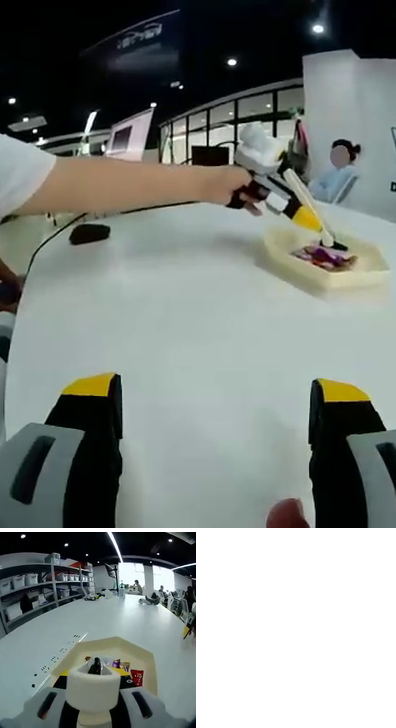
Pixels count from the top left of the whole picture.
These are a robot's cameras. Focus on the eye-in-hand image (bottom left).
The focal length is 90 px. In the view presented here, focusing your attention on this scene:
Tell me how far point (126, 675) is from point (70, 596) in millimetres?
3003

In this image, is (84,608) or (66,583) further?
(66,583)

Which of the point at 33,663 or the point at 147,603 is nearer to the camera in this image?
the point at 33,663

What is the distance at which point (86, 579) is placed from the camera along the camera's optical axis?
11.049 feet

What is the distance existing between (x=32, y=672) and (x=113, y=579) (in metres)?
5.259

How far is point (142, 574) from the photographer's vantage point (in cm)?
391.5

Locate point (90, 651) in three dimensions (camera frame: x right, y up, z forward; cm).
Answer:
(-1.9, -5.7, 22.6)

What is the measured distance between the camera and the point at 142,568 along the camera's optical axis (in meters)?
3.738

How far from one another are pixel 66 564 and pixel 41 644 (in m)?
2.932

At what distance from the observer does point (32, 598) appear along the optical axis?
163.8cm

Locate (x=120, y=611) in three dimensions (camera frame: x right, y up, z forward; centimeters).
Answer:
(15.3, 12.0, 55.0)

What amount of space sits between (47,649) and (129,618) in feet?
1.343

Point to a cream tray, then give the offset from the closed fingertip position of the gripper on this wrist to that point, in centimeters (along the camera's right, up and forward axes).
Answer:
(139, 650), offset (10.8, 0.1, 6.0)

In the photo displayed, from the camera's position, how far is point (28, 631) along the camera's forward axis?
0.389 meters

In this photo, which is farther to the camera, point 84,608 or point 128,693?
point 84,608

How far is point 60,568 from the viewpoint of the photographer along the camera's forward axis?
2.099 metres

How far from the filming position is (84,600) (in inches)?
43.31

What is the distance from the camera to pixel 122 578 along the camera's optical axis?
14.592 feet
